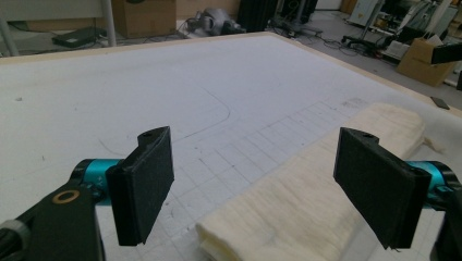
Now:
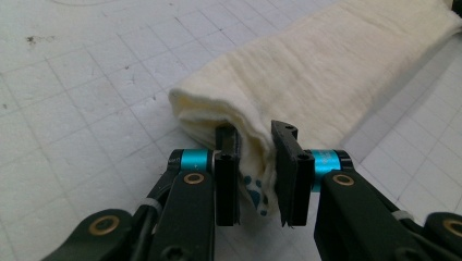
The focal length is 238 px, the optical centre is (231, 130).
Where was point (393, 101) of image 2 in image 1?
hidden
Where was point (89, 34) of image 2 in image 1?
hidden
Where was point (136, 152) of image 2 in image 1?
out of view
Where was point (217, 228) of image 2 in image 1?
out of view
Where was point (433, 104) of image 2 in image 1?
hidden
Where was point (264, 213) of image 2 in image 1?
out of view
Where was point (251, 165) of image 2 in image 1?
out of view
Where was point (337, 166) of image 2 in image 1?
out of view
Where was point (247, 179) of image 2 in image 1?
out of view
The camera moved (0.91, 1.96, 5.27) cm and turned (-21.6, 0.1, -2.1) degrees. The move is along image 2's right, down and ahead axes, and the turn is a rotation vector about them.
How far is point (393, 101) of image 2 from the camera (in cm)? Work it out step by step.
Same point in image 1: hidden, so can't triangulate
Depth by eye ≈ 15.8 cm
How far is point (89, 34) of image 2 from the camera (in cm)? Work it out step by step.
Same point in image 1: hidden, so can't triangulate
Depth by eye ≈ 13.9 cm
